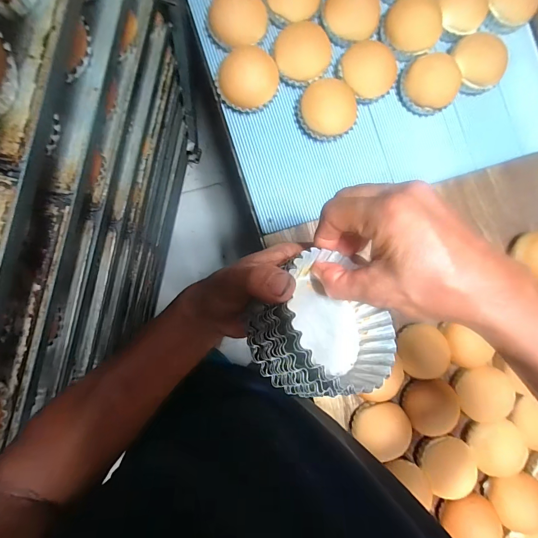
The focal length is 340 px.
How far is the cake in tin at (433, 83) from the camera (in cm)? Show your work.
Endpoints: (398, 84), (461, 84)
True span ≈ 10.7 cm
Span in pixels = 461 - 398 = 63 px
Depth = focal length × true span / span in pixels = 340 × 10.7 / 63 = 57.7 cm
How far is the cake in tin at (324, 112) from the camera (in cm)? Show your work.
Endpoints: (328, 78), (328, 138)
True span ≈ 9.8 cm
Span in pixels = 138 - 78 = 60 px
Depth = focal length × true span / span in pixels = 340 × 9.8 / 60 = 55.5 cm
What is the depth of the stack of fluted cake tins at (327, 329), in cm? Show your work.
Endpoints: (313, 247), (313, 398)
True span ≈ 11.5 cm
Span in pixels = 398 - 247 = 151 px
Depth = focal length × true span / span in pixels = 340 × 11.5 / 151 = 25.9 cm
